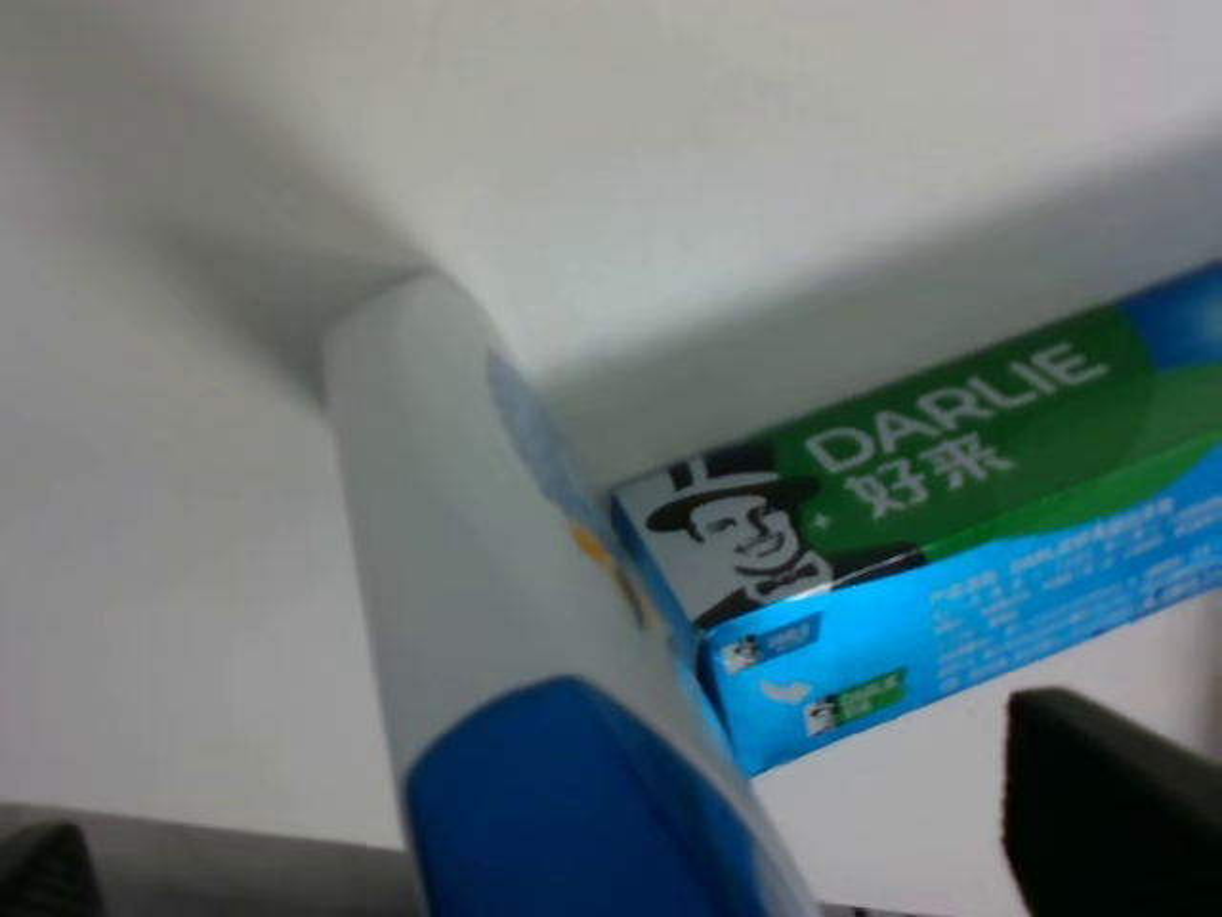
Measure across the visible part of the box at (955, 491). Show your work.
Physical size ≈ 6.5 cm
Opposite edges: (912, 378), (1020, 664)
Apparent size = √((1020 − 912)² + (664 − 378)²) = 306 px
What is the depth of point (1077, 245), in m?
0.257
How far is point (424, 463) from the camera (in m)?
0.157
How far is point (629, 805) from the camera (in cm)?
10.9
